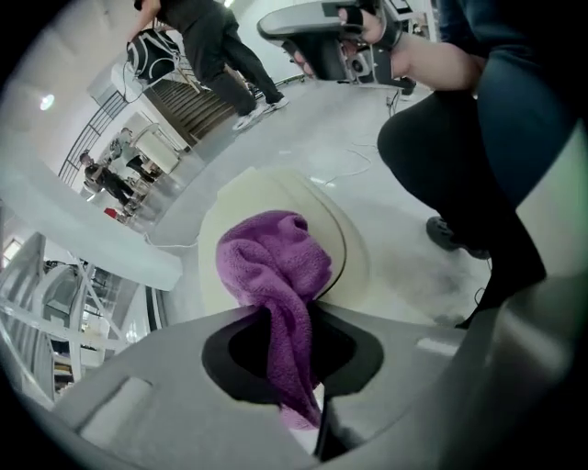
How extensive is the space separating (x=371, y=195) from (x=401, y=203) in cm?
13.2

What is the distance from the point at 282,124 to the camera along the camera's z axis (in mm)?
969

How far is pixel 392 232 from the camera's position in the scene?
451 millimetres

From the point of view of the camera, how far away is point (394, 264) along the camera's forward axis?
0.399 metres

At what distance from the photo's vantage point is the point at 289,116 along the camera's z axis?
965 millimetres

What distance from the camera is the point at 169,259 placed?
31.92 inches

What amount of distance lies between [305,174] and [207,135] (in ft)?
7.350

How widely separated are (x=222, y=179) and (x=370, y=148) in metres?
1.012

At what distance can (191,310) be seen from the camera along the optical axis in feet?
2.120

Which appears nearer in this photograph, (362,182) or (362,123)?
(362,182)

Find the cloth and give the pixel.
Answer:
(273, 265)

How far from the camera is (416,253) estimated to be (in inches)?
15.07

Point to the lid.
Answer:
(231, 207)

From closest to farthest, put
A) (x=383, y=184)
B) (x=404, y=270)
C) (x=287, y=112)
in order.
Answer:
(x=404, y=270) → (x=383, y=184) → (x=287, y=112)

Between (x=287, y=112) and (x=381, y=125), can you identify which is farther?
(x=287, y=112)

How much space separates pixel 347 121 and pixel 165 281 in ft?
6.189

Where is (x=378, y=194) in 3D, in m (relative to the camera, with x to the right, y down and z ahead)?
(0.389, -0.175, 0.547)

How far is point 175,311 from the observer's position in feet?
2.272

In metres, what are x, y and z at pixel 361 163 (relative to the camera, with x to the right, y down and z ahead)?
(0.384, -0.384, 0.669)
